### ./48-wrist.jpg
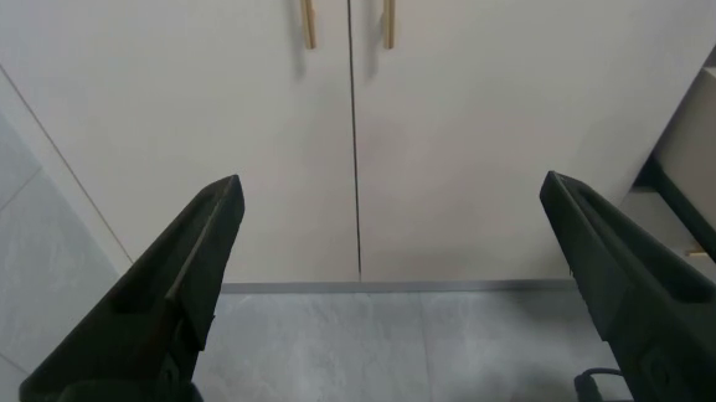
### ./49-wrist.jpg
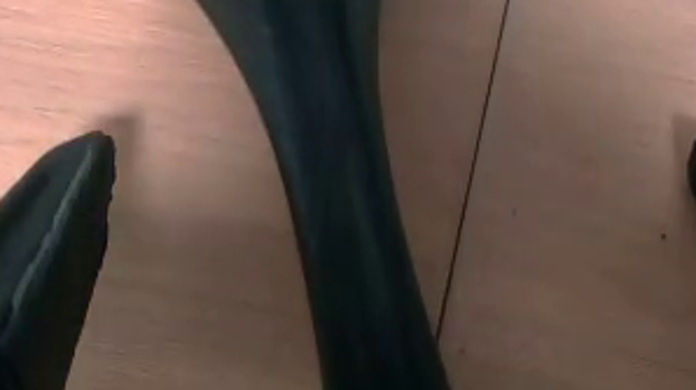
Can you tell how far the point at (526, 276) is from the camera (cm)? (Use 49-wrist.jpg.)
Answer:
Roughly 13.4 cm
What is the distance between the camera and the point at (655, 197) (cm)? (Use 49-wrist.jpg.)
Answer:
Roughly 13.6 cm
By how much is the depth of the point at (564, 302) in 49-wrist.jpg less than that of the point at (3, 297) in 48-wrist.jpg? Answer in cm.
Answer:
37.9 cm
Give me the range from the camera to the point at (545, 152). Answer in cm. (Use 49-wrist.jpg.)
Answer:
Roughly 13.9 cm
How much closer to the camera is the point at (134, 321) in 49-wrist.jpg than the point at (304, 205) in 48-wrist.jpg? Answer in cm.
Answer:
47.9 cm
